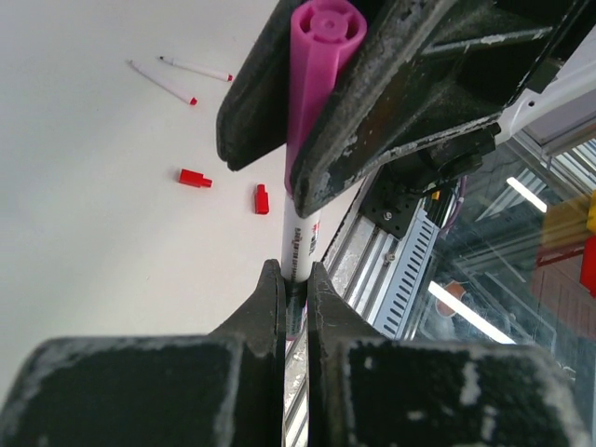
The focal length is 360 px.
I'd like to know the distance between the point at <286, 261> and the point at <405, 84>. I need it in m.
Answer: 0.069
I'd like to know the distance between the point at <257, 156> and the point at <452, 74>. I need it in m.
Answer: 0.056
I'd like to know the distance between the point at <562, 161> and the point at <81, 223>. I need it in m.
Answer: 0.826
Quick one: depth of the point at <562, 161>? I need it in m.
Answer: 0.713
